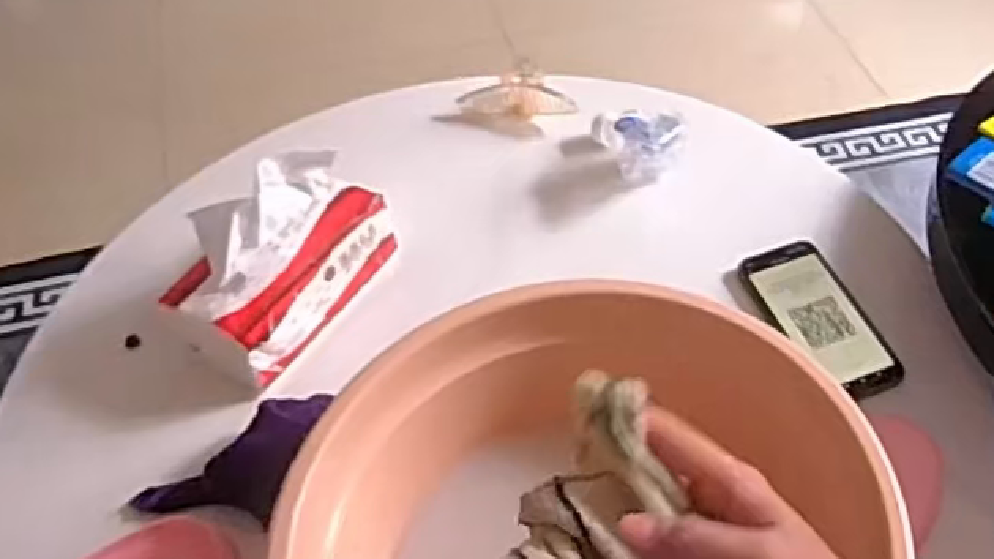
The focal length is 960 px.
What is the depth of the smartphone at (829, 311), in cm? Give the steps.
Opposite edges: (765, 251), (874, 395)
Real span across the line of sight ≈ 15.7 cm
Span in the image = √((874 - 765)² + (395 - 251)²) = 181 px
Distance = focal length · real span / span in the image = 960 · 15.7 / 181 = 83.3 cm
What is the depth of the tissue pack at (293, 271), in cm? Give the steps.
Opposite edges: (370, 188), (208, 358)
Real span across the line of sight ≈ 19.2 cm
Span in the image = √((370 - 208)² + (358 - 188)²) = 235 px
Distance = focal length · real span / span in the image = 960 · 19.2 / 235 = 78.4 cm
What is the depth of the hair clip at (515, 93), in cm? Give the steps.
Opposite edges: (459, 114), (558, 90)
Real span across the line of sight ≈ 10.7 cm
Span in the image = √((558 - 459)² + (114 - 90)²) = 102 px
Distance = focal length · real span / span in the image = 960 · 10.7 / 102 = 100.7 cm
